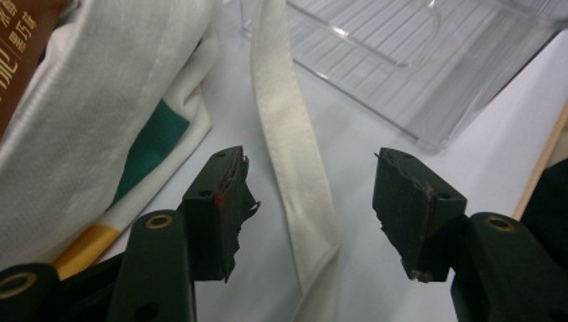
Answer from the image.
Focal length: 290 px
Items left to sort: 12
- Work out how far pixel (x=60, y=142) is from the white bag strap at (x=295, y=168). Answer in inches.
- 3.6 inches
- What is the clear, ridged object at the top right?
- A clear plastic container
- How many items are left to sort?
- There are 12 items left to sort.
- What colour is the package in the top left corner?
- Brown
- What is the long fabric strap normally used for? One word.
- Carrying
